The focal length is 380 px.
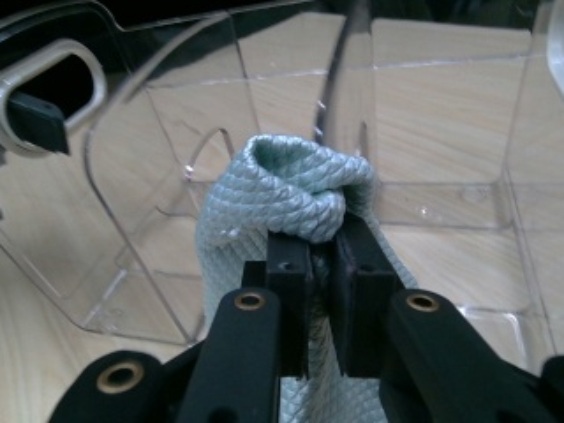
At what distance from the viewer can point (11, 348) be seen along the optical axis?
22.8cm

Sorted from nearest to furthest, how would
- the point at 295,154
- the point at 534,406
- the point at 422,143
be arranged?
the point at 534,406 < the point at 295,154 < the point at 422,143

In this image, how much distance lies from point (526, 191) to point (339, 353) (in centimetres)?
21.9

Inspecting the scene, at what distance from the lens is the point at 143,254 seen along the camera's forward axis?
268 mm

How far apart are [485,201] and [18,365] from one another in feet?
0.975

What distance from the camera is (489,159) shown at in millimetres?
272

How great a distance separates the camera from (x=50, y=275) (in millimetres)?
271

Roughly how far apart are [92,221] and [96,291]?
0.084 m

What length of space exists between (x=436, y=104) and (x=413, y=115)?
2.5 cm

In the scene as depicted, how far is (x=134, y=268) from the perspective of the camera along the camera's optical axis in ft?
0.853

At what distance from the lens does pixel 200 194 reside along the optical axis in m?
0.311

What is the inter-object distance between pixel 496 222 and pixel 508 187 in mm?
35

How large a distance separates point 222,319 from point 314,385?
0.038 meters

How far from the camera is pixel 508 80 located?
349 millimetres

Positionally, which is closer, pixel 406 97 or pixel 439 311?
pixel 439 311

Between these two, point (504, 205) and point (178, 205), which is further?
point (178, 205)

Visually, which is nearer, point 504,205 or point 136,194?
point 504,205

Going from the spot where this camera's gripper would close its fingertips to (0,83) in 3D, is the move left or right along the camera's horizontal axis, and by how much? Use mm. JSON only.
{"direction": "left", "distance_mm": 136}

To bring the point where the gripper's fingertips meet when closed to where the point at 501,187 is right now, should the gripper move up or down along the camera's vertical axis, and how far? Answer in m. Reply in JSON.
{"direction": "up", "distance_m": 0.022}

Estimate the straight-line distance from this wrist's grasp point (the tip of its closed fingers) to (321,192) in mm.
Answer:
23

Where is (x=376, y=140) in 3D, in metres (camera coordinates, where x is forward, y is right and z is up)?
(0.315, 0.077, 0.058)

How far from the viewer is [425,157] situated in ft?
0.947

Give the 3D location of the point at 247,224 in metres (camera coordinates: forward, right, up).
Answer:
(0.091, -0.008, -0.003)

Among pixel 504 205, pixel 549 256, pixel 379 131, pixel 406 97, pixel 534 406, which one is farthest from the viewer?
pixel 406 97

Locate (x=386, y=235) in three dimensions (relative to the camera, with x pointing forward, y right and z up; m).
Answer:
(0.238, 0.065, -0.015)

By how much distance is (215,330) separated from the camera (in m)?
0.062

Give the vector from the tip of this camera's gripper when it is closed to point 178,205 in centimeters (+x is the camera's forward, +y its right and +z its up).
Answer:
(19.2, -8.9, 1.1)
